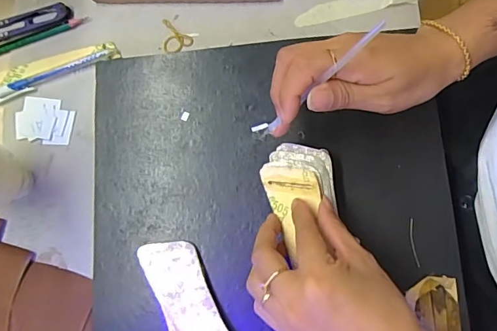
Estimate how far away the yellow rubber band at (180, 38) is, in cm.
41.8
